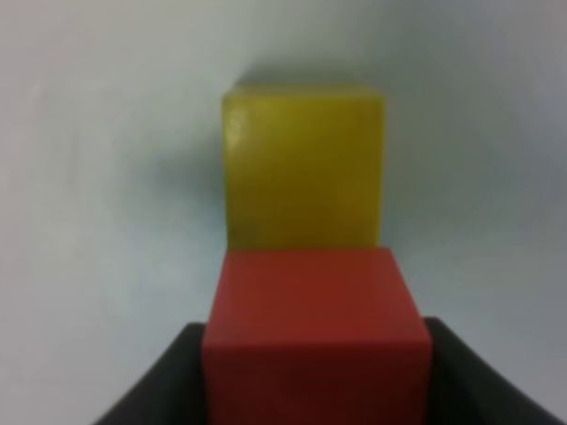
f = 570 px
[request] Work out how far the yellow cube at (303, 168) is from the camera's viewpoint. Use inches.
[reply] 5.7 in.
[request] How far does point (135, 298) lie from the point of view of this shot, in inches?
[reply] 7.7 in.
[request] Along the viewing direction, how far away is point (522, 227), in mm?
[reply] 187 mm.
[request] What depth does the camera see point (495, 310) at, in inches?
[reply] 7.6 in.
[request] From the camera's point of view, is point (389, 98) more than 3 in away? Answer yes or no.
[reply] Yes.
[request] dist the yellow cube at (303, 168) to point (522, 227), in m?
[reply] 0.086 m.
